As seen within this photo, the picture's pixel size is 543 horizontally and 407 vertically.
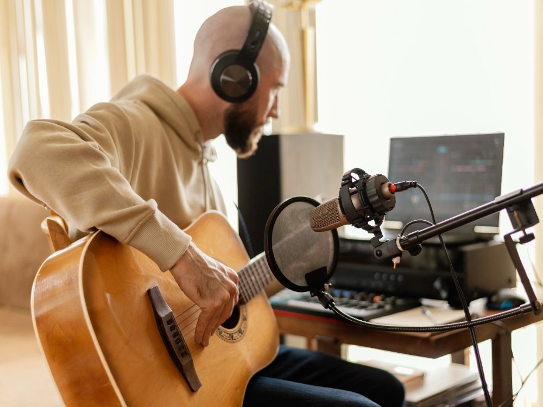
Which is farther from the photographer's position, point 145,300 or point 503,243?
point 503,243

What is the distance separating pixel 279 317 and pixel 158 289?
0.60 m

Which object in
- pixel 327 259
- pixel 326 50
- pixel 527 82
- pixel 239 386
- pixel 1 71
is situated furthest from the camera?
pixel 1 71

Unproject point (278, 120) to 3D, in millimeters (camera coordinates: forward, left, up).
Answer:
(2410, -29, 356)

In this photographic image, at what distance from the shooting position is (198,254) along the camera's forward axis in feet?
3.48

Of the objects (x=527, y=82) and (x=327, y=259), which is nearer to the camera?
(x=327, y=259)

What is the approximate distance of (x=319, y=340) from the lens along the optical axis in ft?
5.14

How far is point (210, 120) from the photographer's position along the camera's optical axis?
1549 millimetres

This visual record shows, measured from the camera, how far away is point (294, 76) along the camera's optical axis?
2.34 metres

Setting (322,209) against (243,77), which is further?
(243,77)

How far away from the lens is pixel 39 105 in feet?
9.20

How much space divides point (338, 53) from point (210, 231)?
1214mm

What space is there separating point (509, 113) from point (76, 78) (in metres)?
1.92

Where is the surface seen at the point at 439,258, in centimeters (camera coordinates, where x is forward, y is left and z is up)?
(153, -46, -15)

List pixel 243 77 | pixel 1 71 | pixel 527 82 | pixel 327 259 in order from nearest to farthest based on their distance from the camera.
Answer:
pixel 327 259
pixel 243 77
pixel 527 82
pixel 1 71

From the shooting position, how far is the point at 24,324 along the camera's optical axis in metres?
1.93

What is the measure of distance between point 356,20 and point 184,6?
0.72m

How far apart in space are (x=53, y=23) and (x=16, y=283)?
130cm

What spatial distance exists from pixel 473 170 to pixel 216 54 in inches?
32.4

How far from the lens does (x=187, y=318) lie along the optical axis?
1.12 meters

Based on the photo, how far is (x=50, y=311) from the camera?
960mm

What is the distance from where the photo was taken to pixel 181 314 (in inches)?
43.6

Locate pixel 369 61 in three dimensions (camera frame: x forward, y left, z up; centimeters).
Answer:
(218, -38, 55)
